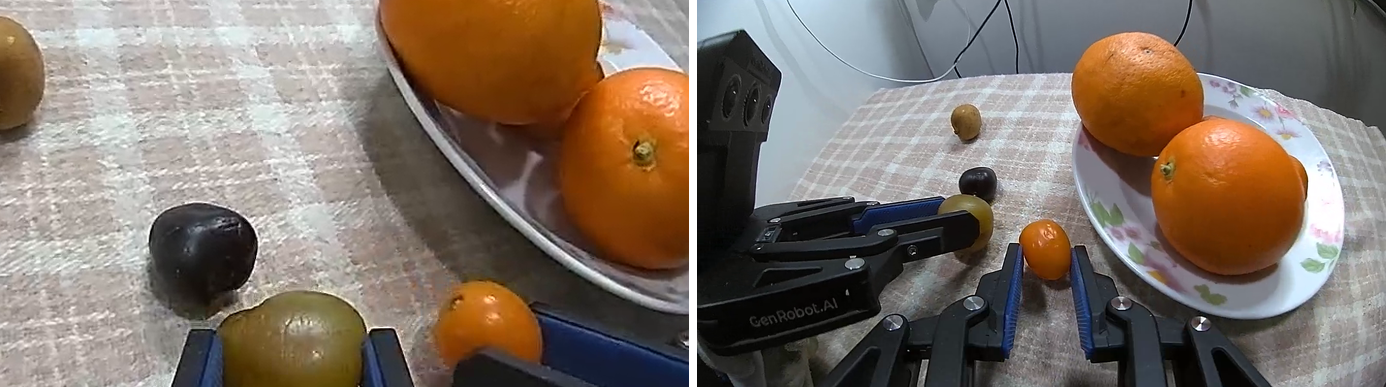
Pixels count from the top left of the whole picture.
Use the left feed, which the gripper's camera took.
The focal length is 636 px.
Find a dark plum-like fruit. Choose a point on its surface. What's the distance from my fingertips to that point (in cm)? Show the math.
Where the fingertips would meet: pixel (290, 351), depth ≈ 13.1 cm
Dark plum-like fruit: pixel (202, 250), depth ≈ 14.0 cm
Ahead = object depth - fingertip depth = 14.0 - 13.1 = 0.9 cm
Right of the fingertips ≈ -2.0 cm
Down from the fingertips ≈ -2.0 cm
Distance = √(ahead² + right² + down²) = √(0.9² + (-2.0)² + (-2.0)²) = 3.0 cm
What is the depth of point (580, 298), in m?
0.195
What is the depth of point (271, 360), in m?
0.117
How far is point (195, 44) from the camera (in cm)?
20.7
